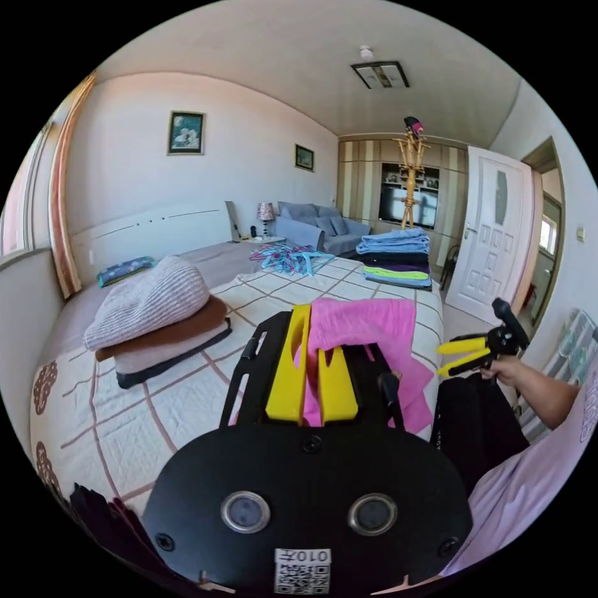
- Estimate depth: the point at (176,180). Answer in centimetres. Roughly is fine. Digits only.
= 173
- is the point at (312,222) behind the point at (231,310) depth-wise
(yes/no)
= Yes
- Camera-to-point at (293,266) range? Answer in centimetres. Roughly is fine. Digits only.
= 124
